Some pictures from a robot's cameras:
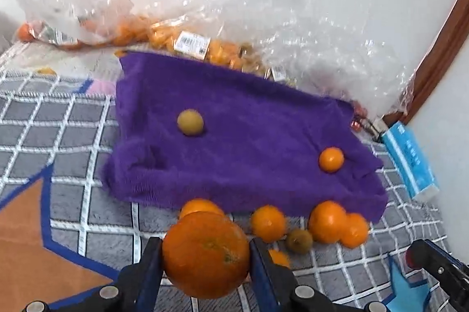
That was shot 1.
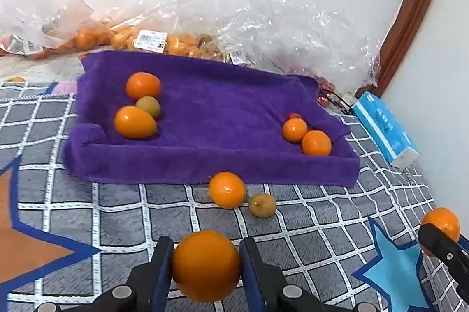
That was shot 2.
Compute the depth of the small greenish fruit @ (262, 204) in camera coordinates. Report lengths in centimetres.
22.1
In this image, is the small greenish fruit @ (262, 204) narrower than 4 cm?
Yep.
